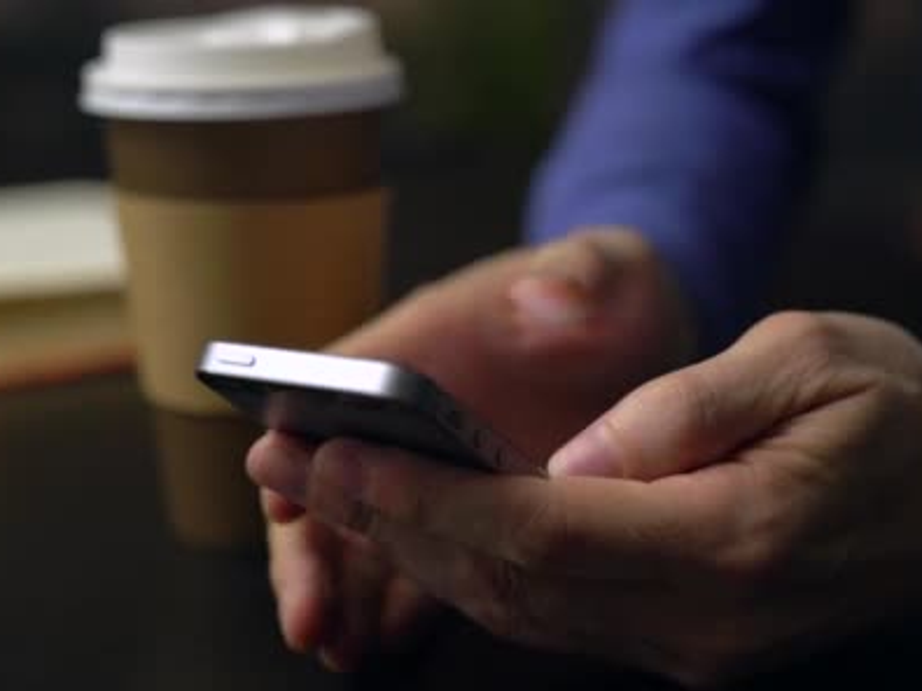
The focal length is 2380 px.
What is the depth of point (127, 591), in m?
0.667
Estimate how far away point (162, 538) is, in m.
0.713
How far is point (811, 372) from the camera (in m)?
0.574
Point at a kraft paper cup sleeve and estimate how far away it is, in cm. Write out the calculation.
Location: (243, 278)
Endpoints: (129, 313), (383, 236)
Span in pixels = √((383 − 129)² + (313 − 236)²) = 265 px
True span ≈ 7.7 cm
Distance from the camera = focal length × true span ÷ span in pixels = 2380 × 7.7 ÷ 265 = 69.2 cm
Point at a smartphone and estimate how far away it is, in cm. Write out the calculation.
Location: (355, 402)
Endpoints: (201, 360), (542, 472)
Span in pixels = √((542 − 201)² + (472 − 360)²) = 359 px
True span ≈ 7.9 cm
Distance from the camera = focal length × true span ÷ span in pixels = 2380 × 7.9 ÷ 359 = 52.4 cm
